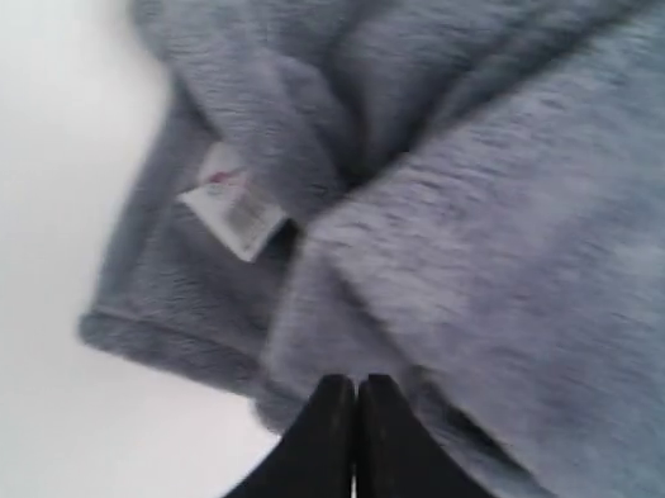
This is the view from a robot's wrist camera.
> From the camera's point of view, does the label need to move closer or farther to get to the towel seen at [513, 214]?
closer
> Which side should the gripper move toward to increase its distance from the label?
right
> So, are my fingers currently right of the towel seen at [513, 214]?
nope
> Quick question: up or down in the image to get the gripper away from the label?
down
